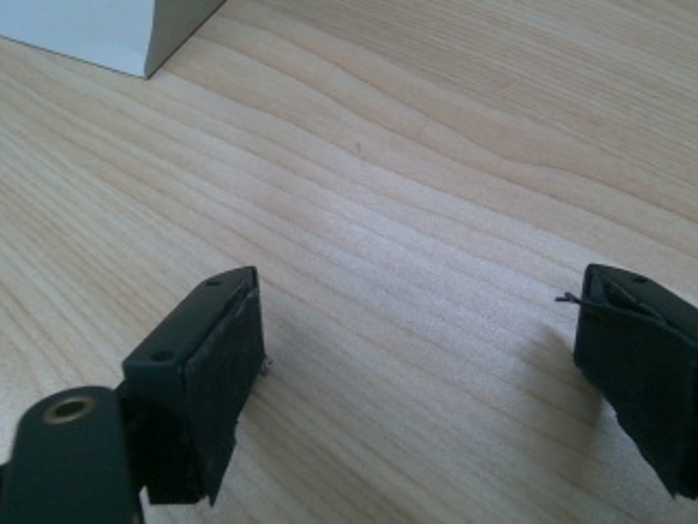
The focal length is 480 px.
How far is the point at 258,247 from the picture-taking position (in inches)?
4.79

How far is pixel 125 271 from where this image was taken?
120 mm

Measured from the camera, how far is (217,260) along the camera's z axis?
12.1 cm

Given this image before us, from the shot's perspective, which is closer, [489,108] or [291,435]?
[291,435]

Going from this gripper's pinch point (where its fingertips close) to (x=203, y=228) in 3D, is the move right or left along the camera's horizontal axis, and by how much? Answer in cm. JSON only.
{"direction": "left", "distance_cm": 5.4}

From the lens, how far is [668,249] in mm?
113

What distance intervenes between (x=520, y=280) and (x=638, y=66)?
94 millimetres

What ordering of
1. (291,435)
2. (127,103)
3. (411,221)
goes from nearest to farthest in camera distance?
(291,435) → (411,221) → (127,103)

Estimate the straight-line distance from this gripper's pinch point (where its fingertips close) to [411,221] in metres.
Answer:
0.020

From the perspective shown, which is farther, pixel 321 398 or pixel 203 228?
pixel 203 228

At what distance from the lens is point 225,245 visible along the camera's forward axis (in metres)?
0.123

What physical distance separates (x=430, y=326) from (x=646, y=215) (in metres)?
0.066

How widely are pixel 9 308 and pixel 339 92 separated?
0.105 m

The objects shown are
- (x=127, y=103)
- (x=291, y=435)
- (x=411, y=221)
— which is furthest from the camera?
(x=127, y=103)

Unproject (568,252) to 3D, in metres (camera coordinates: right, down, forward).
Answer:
(0.055, -0.002, 0.115)

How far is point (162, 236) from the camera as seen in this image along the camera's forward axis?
12.5 centimetres

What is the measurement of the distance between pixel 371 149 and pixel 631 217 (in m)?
0.072

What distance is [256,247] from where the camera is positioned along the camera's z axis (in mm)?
122

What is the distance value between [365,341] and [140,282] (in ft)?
0.187

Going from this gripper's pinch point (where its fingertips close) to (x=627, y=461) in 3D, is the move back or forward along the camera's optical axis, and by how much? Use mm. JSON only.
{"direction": "back", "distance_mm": 20}

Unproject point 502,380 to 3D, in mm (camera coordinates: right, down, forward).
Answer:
(33, 26, 100)

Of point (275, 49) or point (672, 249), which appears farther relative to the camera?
point (275, 49)

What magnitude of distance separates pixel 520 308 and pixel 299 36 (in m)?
0.119

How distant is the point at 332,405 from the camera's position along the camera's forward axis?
10.1 centimetres

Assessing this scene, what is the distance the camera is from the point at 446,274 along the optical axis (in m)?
0.114

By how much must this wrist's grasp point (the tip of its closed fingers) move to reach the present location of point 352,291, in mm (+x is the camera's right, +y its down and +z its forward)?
(-16, 1, 2)

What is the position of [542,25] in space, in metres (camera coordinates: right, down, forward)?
(0.068, -0.083, 0.161)
